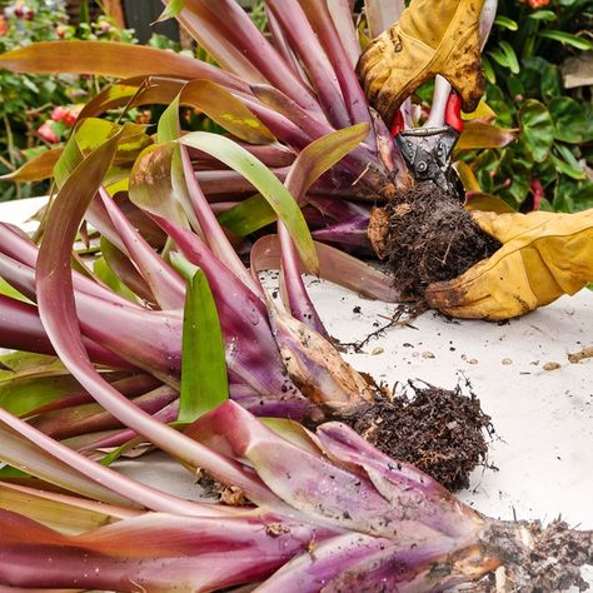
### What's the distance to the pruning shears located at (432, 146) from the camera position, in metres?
1.335 metres.

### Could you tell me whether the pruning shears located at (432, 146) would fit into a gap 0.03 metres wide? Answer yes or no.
No.

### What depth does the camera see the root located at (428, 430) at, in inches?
38.0 inches.

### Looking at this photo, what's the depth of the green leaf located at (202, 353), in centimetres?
97.1 centimetres.

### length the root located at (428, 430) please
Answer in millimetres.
111 millimetres.

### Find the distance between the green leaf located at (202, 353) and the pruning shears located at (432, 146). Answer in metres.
0.475 metres.

